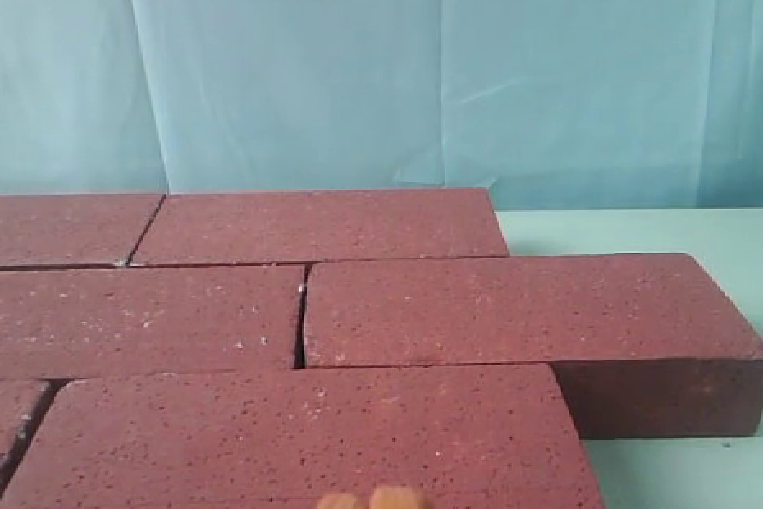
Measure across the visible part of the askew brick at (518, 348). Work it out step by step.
Real span ≈ 23.3 cm
Endpoints: (306, 354), (762, 342)
Span in the image = √((762 − 306)² + (354 − 342)²) = 456 px
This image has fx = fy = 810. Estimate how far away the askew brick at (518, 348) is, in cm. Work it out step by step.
Distance = focal length × real span ÷ span in the image = 810 × 23.3 ÷ 456 = 41.4 cm
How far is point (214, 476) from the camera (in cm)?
33.5
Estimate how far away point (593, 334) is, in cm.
42.3
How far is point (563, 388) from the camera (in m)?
0.410
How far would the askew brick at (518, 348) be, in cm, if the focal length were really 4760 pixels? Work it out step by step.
Distance = focal length × real span ÷ span in the image = 4760 × 23.3 ÷ 456 = 243.2 cm
